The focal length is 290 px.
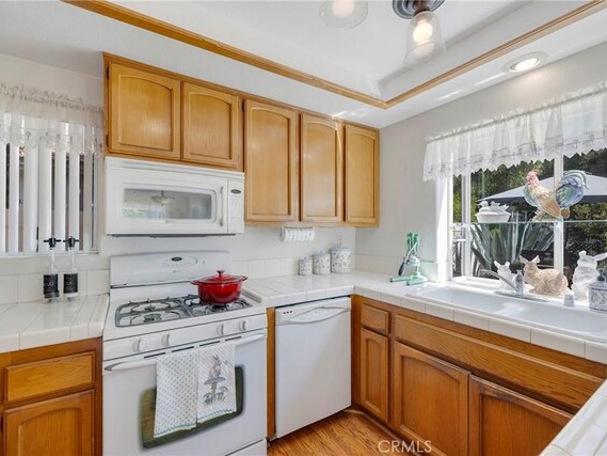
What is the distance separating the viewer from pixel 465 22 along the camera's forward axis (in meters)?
1.58

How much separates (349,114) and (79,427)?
2.45 metres

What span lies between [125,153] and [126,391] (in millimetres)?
1145

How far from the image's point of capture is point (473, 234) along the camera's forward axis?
7.10ft

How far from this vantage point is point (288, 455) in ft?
5.56

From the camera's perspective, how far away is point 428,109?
2.27 metres

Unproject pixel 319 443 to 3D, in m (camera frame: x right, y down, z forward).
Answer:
(0.09, 1.32, 1.80)

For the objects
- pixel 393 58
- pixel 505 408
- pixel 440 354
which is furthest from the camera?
pixel 393 58

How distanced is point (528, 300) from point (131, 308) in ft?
7.12

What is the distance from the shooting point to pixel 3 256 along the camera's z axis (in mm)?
1500

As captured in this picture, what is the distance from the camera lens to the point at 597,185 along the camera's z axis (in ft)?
5.26

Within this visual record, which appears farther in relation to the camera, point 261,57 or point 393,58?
point 393,58

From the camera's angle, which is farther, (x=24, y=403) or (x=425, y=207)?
(x=425, y=207)

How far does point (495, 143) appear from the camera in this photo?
1.87 m

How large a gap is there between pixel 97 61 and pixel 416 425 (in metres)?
2.66

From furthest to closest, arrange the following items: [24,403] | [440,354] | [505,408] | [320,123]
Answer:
[320,123], [440,354], [505,408], [24,403]

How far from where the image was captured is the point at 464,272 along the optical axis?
219cm

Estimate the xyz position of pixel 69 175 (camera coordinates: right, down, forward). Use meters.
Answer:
(-1.37, -0.31, 1.66)

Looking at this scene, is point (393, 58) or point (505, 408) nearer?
point (505, 408)

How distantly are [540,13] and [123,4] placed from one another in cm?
184

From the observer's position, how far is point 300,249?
8.31 ft

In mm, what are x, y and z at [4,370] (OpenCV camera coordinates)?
(-1128, 536, 1059)

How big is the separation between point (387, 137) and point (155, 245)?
209cm
